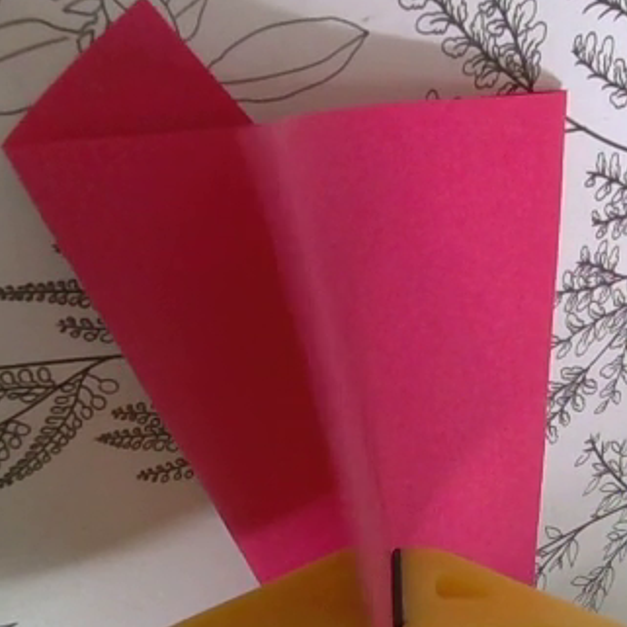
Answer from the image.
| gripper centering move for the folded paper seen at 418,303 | 0.2 in to the right; 1.0 in up |
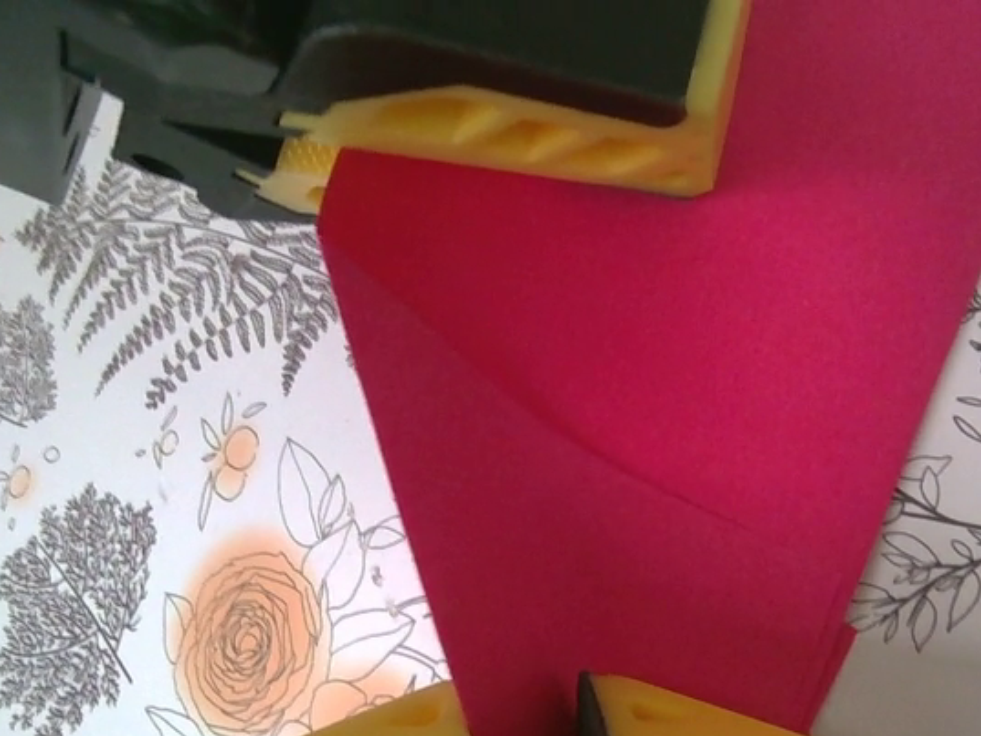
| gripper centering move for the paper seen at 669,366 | 0.9 in to the right; 1.4 in up |
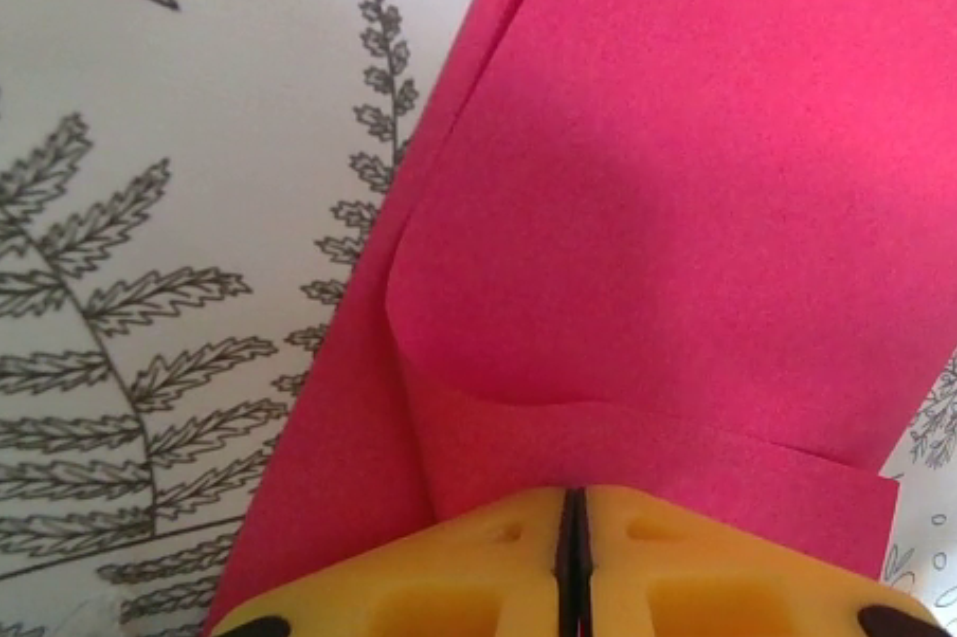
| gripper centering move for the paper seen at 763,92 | 0.8 in to the right; 1.8 in up |
